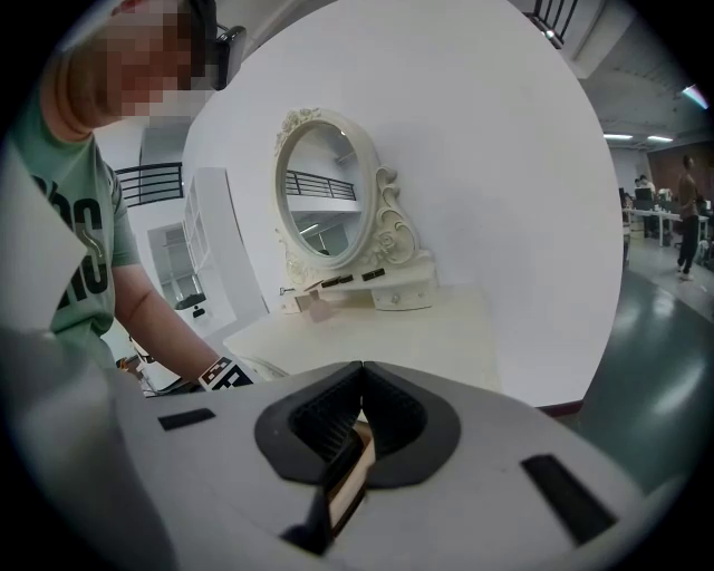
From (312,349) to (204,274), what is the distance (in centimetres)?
174.9

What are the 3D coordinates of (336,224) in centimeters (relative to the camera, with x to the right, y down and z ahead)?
(-9.3, -23.7, 66.7)

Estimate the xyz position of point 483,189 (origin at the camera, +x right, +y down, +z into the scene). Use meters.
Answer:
(0.349, -0.262, 0.375)

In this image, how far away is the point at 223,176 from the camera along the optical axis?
101.1 cm

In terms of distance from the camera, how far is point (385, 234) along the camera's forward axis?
1.742 ft

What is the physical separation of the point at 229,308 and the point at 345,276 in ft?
3.294

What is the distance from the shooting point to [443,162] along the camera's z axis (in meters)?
0.403

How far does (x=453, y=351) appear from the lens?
262 millimetres

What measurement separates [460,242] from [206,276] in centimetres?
204.1

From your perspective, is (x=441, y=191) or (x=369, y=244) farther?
(x=369, y=244)

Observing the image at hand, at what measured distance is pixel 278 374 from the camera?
1.230ft

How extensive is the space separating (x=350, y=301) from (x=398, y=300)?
23.9 cm

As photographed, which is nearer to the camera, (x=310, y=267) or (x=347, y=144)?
(x=347, y=144)

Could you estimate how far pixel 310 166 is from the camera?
63.7cm

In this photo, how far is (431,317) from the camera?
0.392 meters

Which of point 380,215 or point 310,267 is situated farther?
point 310,267

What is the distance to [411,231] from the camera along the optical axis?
49.0 cm

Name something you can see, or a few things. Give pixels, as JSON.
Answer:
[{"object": "ornate oval mirror", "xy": [324, 189]}]
